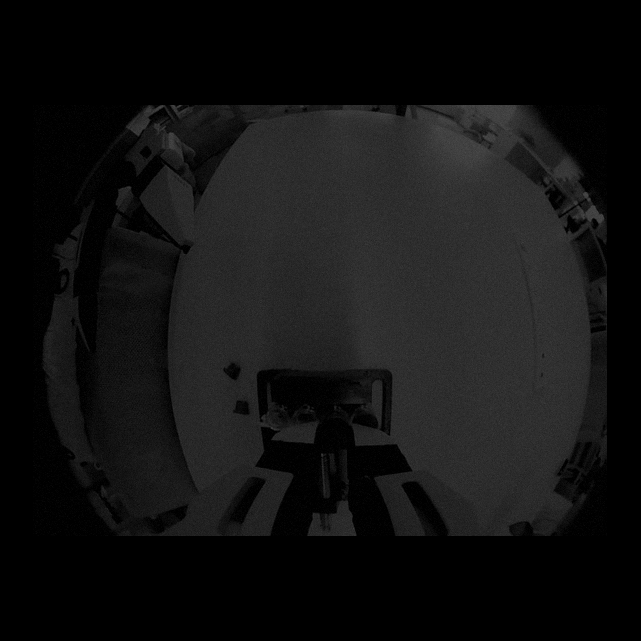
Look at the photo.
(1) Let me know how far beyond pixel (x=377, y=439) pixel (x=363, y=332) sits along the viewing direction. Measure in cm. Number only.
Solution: 11.1
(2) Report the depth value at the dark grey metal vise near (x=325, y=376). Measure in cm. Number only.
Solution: 15.4
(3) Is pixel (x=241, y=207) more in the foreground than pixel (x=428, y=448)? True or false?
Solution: false
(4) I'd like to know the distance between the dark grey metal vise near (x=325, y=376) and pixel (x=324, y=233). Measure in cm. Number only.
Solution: 15.9
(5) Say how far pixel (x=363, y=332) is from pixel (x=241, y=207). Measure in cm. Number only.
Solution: 24.6
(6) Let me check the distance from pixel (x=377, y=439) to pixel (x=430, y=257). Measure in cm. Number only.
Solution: 20.8
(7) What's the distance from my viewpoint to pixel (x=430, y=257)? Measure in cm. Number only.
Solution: 19.4
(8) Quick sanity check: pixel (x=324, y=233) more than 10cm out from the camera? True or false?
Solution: true
